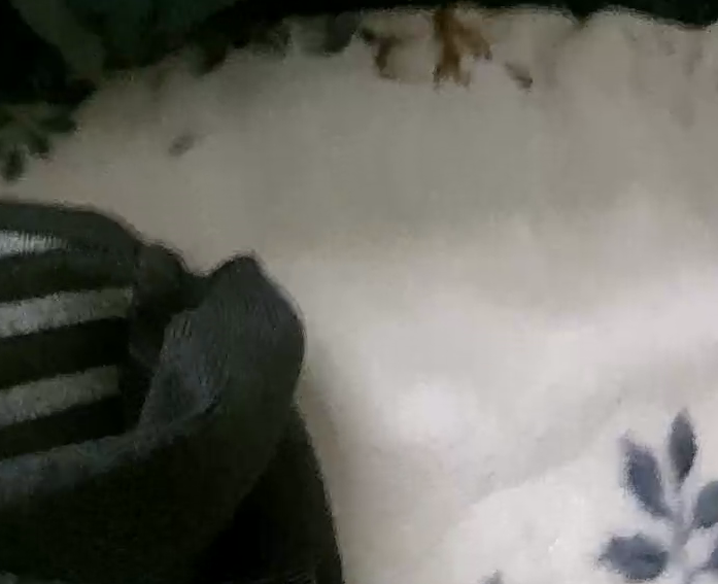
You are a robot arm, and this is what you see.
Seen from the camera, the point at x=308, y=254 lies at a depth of 18.6 cm.
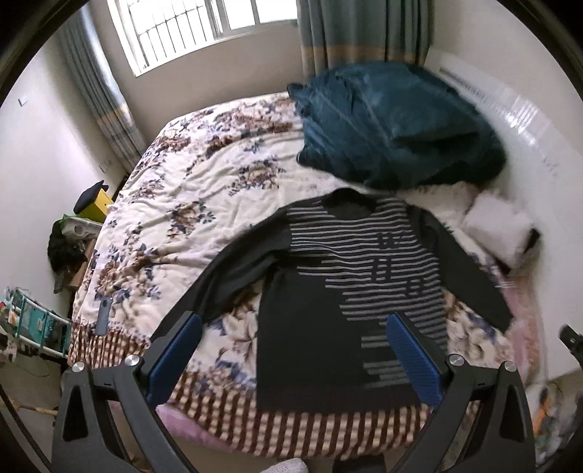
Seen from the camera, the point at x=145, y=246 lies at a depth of 70.1 cm.
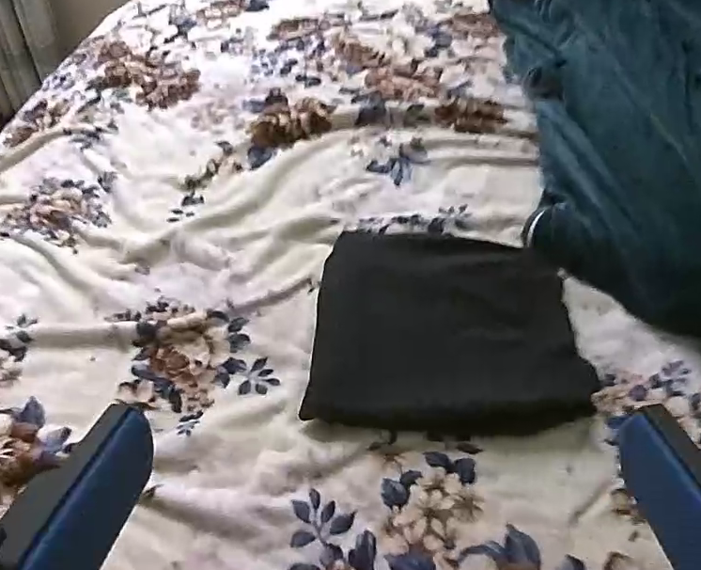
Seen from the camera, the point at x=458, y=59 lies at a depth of 103.7 cm.
